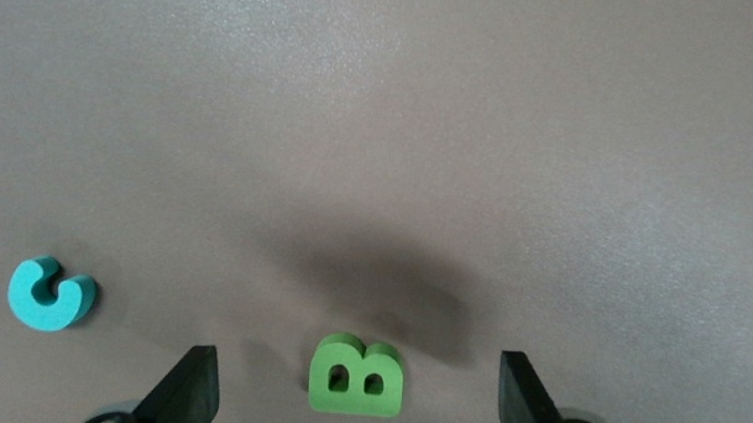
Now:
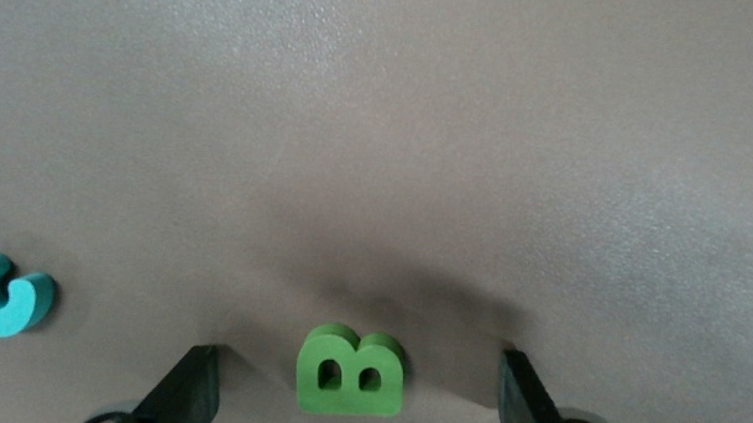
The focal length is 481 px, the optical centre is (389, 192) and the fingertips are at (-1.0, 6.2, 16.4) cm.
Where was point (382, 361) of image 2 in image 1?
[385, 368]
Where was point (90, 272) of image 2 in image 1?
[129, 277]
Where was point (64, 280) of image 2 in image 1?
[106, 283]
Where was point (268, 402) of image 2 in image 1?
[282, 401]
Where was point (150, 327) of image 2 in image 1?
[180, 328]
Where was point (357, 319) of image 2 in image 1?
[365, 329]
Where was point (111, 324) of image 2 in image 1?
[146, 324]
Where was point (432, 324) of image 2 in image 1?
[430, 336]
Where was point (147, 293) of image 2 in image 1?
[179, 298]
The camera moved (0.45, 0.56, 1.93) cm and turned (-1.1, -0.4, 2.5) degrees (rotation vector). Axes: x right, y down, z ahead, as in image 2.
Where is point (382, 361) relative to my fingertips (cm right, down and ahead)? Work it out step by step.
Same point in image 1: (385, 368)
Lens distortion: small
With the camera's turn undone = (385, 368) rotated by (1.1, 0.4, -2.5) degrees = (396, 358)
Disparity in x = 396 - 382 = 14 px
Pixels from centre = 396 - 389 = 7 px
Depth = (focal length × move right - pixels from centre × move ahead) / disparity = (481 × 0.45 - 7 × 1.93) / 14 = (216.45 - 13.51) / 14 = 202.94 / 14 = 14.5 cm
Right of the camera = (x - centre x) × depth / focal length = (382 - 389) × 14.5 / 481 = -0.2 cm
Down from the camera = (y - centre y) × depth / focal length = (361 - 192) × 14.5 / 481 = 5.1 cm
Offset = (right, down, depth) - fingertips = (-0.2, 5.1, 14.5) - (-1.0, 6.2, 16.4) = (0.8, -1.1, -1.9) cm
Between the fingers? maybe
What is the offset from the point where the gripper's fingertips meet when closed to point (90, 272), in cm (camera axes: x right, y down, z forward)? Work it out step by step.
Same point in image 1: (129, 277)
Lens distortion: small
With the camera's turn undone = (129, 277) rotated by (1.1, 0.4, -2.5) degrees = (138, 278)
Disparity in x = 138 - 90 = 48 px
Pixels from centre = 138 - 389 = -251 px
Depth = (focal length × move right - pixels from centre × move ahead) / disparity = (481 × 0.45 - (-251) × 1.93) / 48 = (216.45 - (-484.43)) / 48 = 700.88 / 48 = 14.6 cm
Right of the camera = (x - centre x) × depth / focal length = (90 - 389) × 14.6 / 481 = -9.1 cm
Down from the camera = (y - centre y) × depth / focal length = (272 - 192) × 14.6 / 481 = 2.4 cm
Offset = (right, down, depth) - fingertips = (-9.1, 2.4, 14.6) - (-1.0, 6.2, 16.4) = (-8.1, -3.8, -1.8) cm
Between the fingers? no
